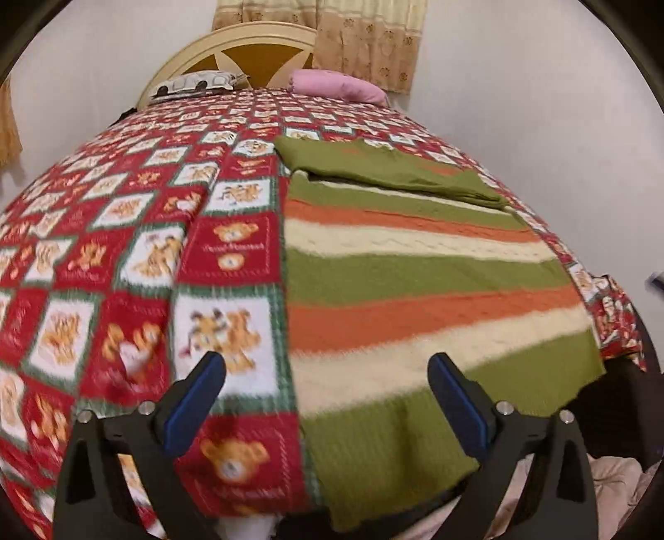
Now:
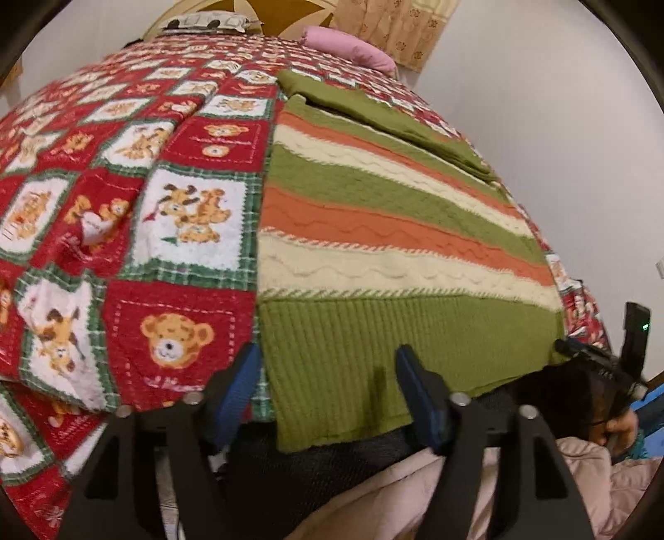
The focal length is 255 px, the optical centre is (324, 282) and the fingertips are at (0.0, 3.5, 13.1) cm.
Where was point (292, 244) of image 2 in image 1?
[323, 362]
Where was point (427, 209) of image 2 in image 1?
[446, 276]
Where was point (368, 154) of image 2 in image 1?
[381, 229]
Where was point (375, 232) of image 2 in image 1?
[399, 323]
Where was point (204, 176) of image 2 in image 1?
[226, 296]
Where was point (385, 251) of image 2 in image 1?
[409, 343]
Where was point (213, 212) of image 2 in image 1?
[243, 337]
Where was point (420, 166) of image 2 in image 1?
[433, 223]
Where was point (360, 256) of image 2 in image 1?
[387, 355]
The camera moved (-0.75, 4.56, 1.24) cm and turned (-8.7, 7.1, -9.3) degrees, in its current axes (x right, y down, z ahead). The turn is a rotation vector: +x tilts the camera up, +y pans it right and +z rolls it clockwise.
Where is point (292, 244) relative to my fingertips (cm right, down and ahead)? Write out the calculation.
In image 1: (323, 362)
Lens distortion: small
With the camera's turn undone = (323, 362) rotated by (8.7, -7.1, 9.3) degrees = (282, 318)
Parallax in y = 318 − 244 = 74 px
Pixels from centre = 318 − 282 = 36 px
Depth = (focal length × move down − pixels from centre × move ahead) ÷ parallax = (255 × 4.56 − 36 × 1.24) ÷ 74 = (1162.8 − 44.64) ÷ 74 = 1118.16 ÷ 74 = 15.1 cm
Right of the camera = (x − centre x) × depth ÷ focal length = (292 − 324) × 15.1 ÷ 255 = -1.9 cm
Down from the camera = (y − centre y) × depth ÷ focal length = (244 − 282) × 15.1 ÷ 255 = -2.3 cm
Offset = (right, down, depth) − fingertips = (-1.9, -2.3, 15.1) − (0.0, 3.5, 13.1) = (-1.9, -5.8, 2.0) cm
Between the fingers? no
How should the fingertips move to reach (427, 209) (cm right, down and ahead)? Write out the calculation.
In image 1: (446, 276)
Lens distortion: too large to triangulate
Depth ≈ 21.7 cm
Right of the camera ≈ 9.6 cm
Down from the camera ≈ -6.8 cm
Offset = (right, down, depth) − fingertips = (9.6, -6.8, 21.7) − (0.0, 3.5, 13.1) = (9.6, -10.3, 8.6) cm
Between the fingers? no
